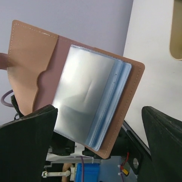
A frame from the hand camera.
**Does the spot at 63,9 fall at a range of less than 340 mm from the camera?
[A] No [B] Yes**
A

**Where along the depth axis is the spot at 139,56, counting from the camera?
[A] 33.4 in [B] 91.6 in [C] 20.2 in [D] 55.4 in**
C

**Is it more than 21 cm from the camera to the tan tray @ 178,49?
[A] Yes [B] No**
A

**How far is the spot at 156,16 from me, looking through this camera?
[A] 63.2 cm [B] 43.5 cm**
B

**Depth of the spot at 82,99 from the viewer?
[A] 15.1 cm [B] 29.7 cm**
A

